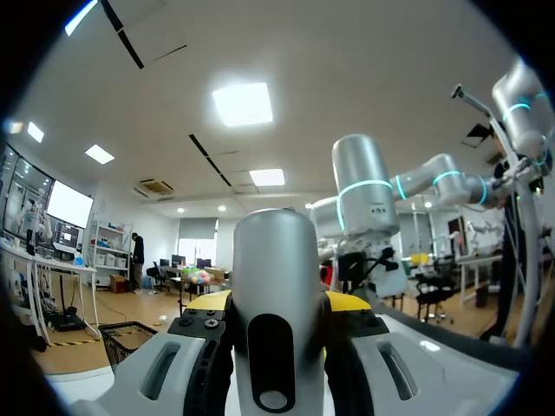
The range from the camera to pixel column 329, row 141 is 2.5 m.
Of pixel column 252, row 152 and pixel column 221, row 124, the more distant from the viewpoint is pixel column 252, row 152.
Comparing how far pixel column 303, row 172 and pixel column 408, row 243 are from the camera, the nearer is pixel column 303, row 172.
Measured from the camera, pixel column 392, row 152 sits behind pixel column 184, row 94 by 1.1 m.
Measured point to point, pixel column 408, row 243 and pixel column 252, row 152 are 4.9 m apart.
